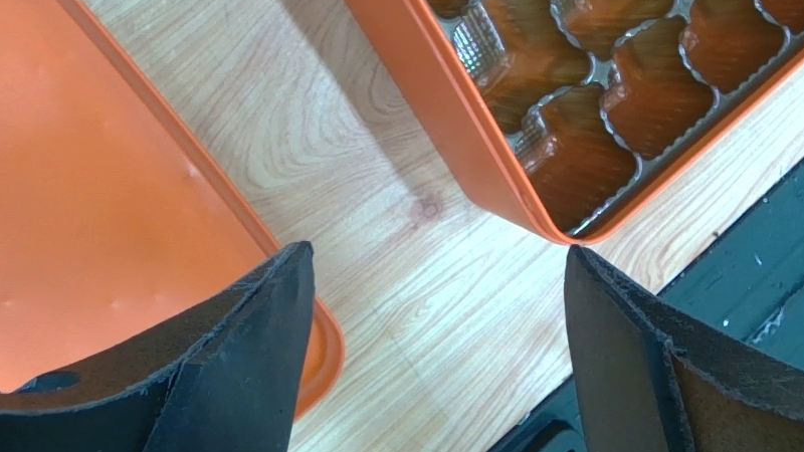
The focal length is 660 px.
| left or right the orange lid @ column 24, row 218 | left |
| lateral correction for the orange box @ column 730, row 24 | right |
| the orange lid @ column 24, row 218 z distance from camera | 201 mm |
